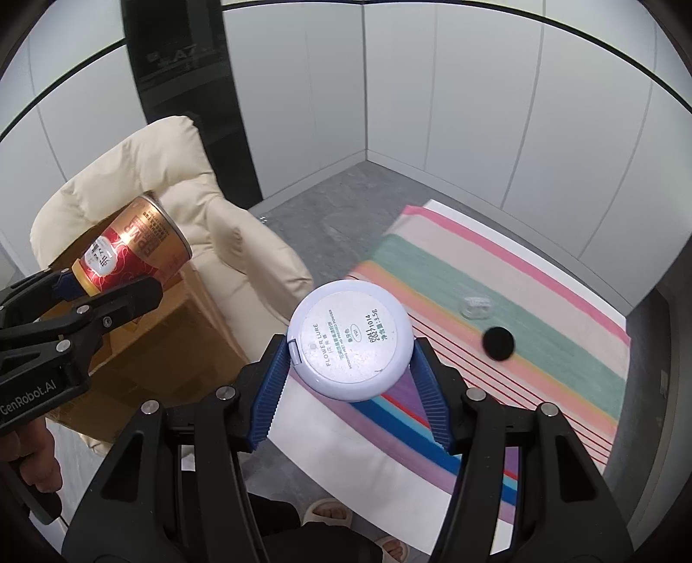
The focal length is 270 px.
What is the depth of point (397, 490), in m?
0.228
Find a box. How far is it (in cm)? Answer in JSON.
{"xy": [171, 356], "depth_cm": 22.0}
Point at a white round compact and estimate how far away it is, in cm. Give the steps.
Pixel: (349, 333)
Edges: (290, 352), (411, 328)
Apparent size = √((411 − 290)² + (352 − 328)²) = 123 px
Real size ≈ 5.5 cm
Depth = focal length × real size / apparent size = 270 × 5.5 / 123 = 12.1 cm
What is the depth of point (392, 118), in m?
1.268
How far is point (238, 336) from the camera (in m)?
0.421
